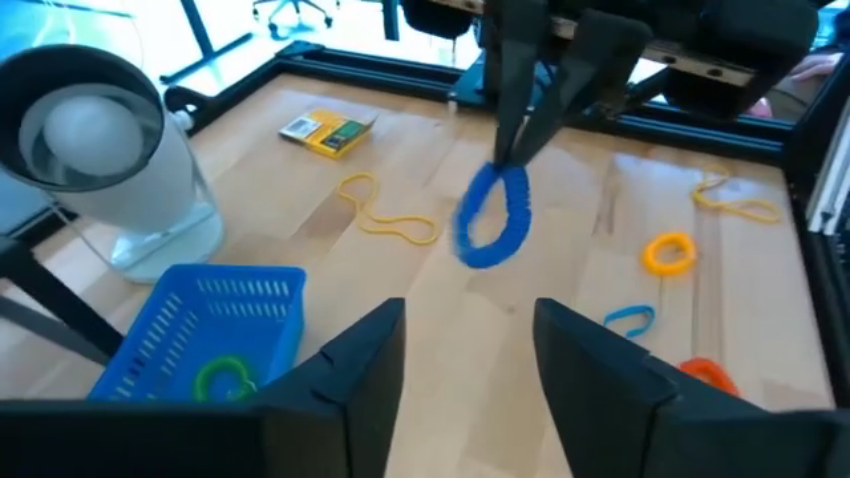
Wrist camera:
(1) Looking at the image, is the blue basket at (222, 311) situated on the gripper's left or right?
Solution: left
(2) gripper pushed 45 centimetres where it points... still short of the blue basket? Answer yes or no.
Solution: no
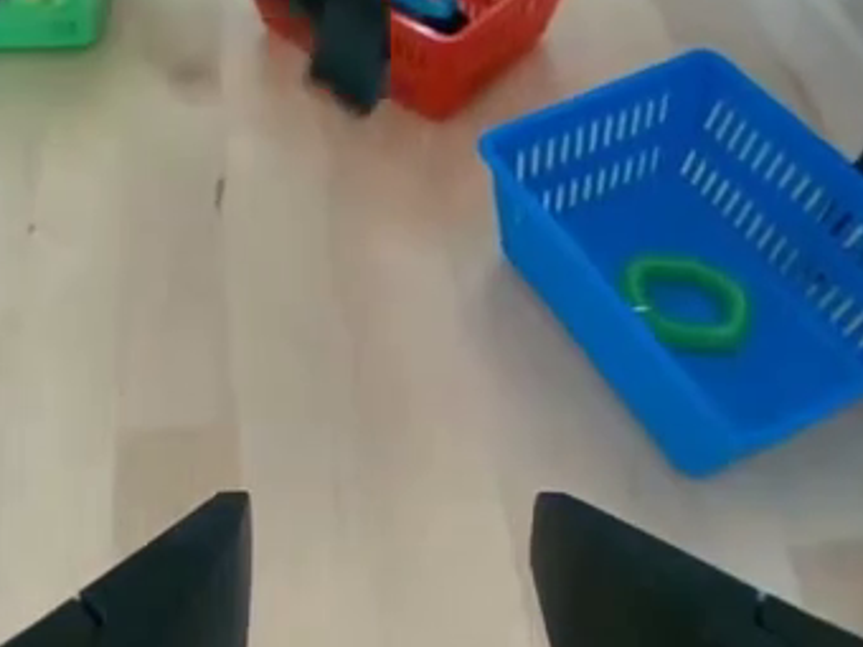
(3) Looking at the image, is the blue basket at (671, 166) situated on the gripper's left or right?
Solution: right
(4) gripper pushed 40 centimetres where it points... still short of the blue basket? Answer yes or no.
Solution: no
